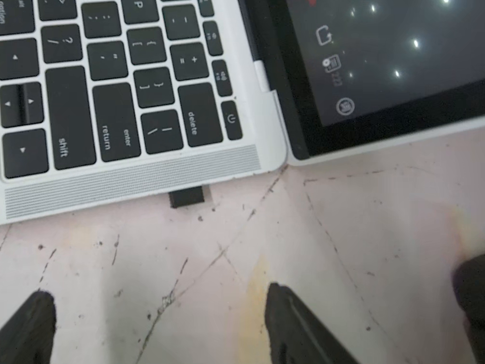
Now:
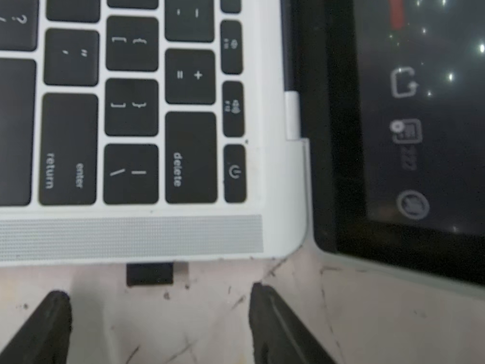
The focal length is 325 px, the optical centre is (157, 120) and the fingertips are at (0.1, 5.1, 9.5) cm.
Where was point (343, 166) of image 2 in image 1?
[300, 98]
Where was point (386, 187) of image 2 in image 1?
[328, 101]
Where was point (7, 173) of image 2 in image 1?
[77, 143]
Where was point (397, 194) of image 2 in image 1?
[335, 103]
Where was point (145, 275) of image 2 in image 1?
[184, 199]
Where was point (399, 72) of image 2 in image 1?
[320, 29]
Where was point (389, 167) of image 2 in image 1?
[327, 88]
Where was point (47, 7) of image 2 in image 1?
[85, 30]
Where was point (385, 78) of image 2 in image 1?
[313, 35]
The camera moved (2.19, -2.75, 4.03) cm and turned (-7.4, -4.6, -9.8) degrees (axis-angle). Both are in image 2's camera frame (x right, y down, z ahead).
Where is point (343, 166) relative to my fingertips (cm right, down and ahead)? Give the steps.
Same point in image 1: (300, 98)
Lens distortion: small
Without the rotation = (300, 98) rotated by (7.4, 4.6, 9.8) degrees = (340, 82)
Parallax in y = 82 − 166 = -84 px
Pixels from centre = 82 − 120 = -38 px
Depth = (focal length × move down − pixels from centre × move ahead) / parallax = (325 × (-2.75) − (-38) × 4.03) / (-84) = (-893.75 − (-153.14)) / (-84) = -740.61 / (-84) = 8.8 cm
Right of the camera = (x − centre x) × depth / focal length = (343 − 157) × 8.8 / 325 = 5.0 cm
Down from the camera = (y − centre y) × depth / focal length = (166 − 120) × 8.8 / 325 = 1.2 cm
Offset = (right, down, depth) − fingertips = (5.0, 1.2, 8.8) − (0.1, 5.1, 9.5) = (4.9, -3.9, -0.7) cm
Is that point where the fingertips would close? no
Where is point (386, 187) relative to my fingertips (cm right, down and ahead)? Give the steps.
Same point in image 1: (328, 101)
Lens distortion: small
Without the rotation = (328, 101) rotated by (7.4, 4.6, 9.8) degrees = (369, 90)
Parallax in y = 90 − 187 = -97 px
Pixels from centre = 90 − 120 = -30 px
Depth = (focal length × move down − pixels from centre × move ahead) / parallax = (325 × (-2.75) − (-30) × 4.03) / (-97) = (-893.75 − (-120.9)) / (-97) = -772.85 / (-97) = 8.0 cm
Right of the camera = (x − centre x) × depth / focal length = (386 − 157) × 8.0 / 325 = 5.6 cm
Down from the camera = (y − centre y) × depth / focal length = (187 − 120) × 8.0 / 325 = 1.6 cm
Offset = (right, down, depth) − fingertips = (5.6, 1.6, 8.0) − (0.1, 5.1, 9.5) = (5.5, -3.5, -1.5) cm
Is that point where the fingertips would close? no
